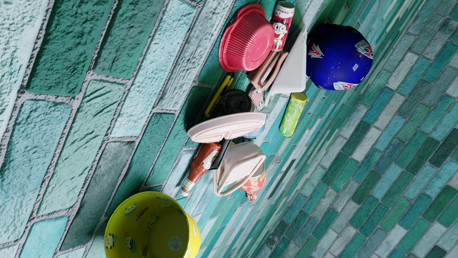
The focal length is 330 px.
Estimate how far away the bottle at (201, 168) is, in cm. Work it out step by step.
Opposite edges: (216, 142), (182, 196)
Physical size ≈ 20.4 cm
Apparent size = √((216 − 182)² + (196 − 142)²) = 64 px
Distance = focal length × physical size ÷ apparent size = 330 × 20.4 ÷ 64 = 105.2 cm
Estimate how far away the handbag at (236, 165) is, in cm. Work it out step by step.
Opposite edges: (213, 191), (264, 154)
Physical size ≈ 23.3 cm
Apparent size = √((264 − 213)² + (191 − 154)²) = 63 px
Distance = focal length × physical size ÷ apparent size = 330 × 23.3 ÷ 63 = 122.0 cm
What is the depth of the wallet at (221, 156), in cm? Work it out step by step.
Opposite edges: (226, 139), (213, 169)
Physical size ≈ 10.8 cm
Apparent size = √((226 − 213)² + (169 − 139)²) = 33 px
Distance = focal length × physical size ÷ apparent size = 330 × 10.8 ÷ 33 = 108.0 cm
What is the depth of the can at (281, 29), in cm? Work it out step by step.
Opposite edges: (287, 1), (272, 50)
Physical size ≈ 14.9 cm
Apparent size = √((287 − 272)² + (50 − 1)²) = 51 px
Distance = focal length × physical size ÷ apparent size = 330 × 14.9 ÷ 51 = 96.4 cm
